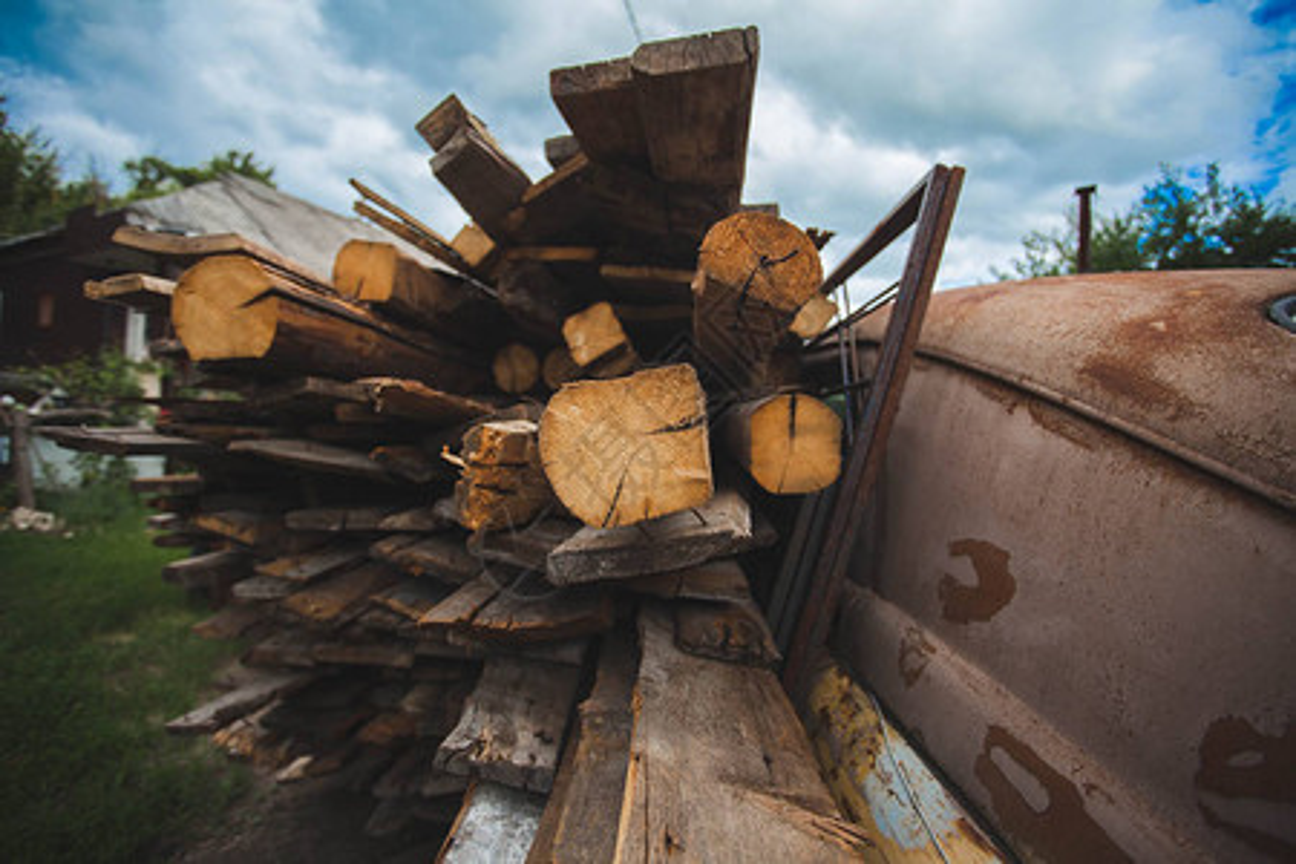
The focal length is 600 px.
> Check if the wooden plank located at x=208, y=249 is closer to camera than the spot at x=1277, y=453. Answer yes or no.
no
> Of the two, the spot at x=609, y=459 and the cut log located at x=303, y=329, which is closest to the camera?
the spot at x=609, y=459
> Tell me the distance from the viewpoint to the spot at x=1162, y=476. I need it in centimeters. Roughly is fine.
68 centimeters
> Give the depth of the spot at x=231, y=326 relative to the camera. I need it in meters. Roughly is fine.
1.02 meters
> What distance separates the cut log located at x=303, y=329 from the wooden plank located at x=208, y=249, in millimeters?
240 millimeters
